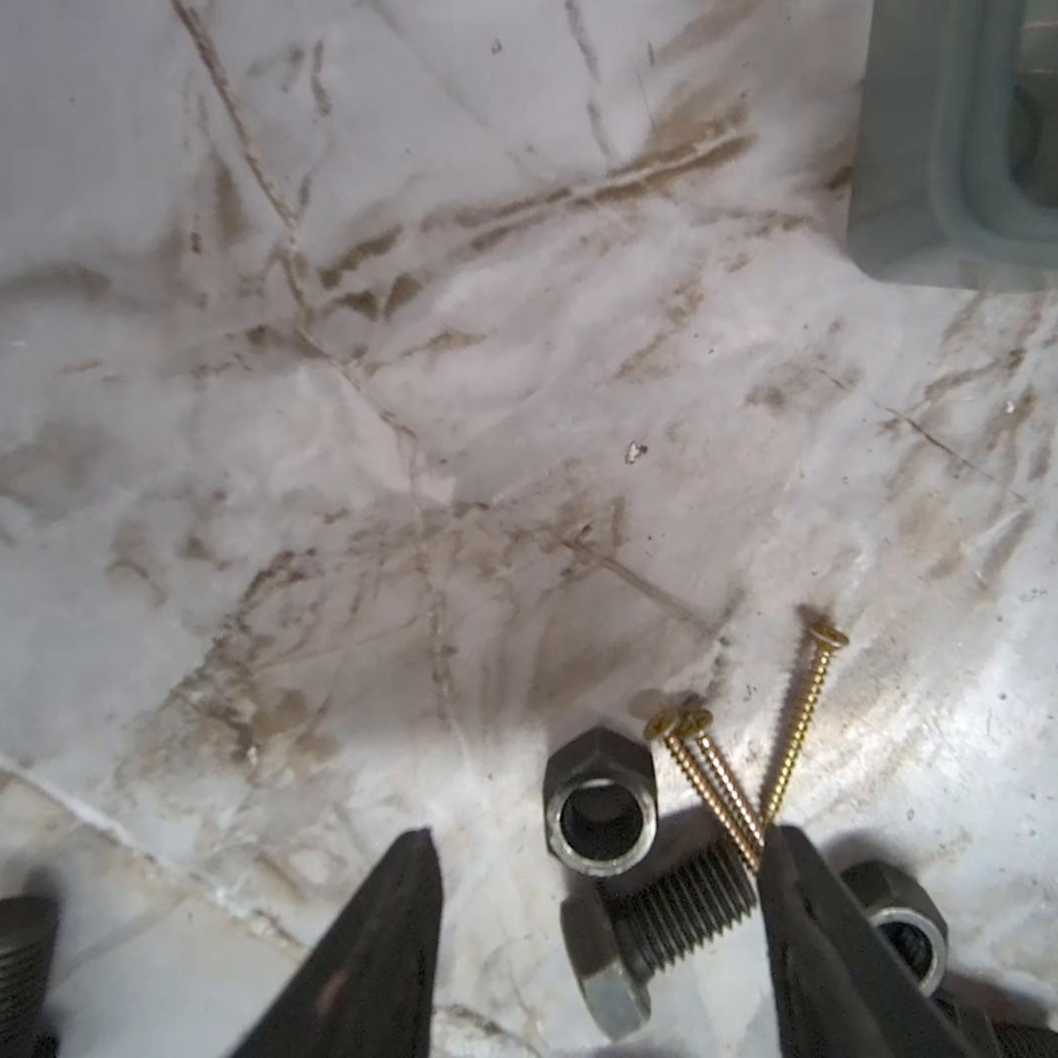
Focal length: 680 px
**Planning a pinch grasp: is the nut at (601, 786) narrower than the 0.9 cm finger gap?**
no

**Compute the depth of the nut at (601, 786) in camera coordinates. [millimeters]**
125 mm

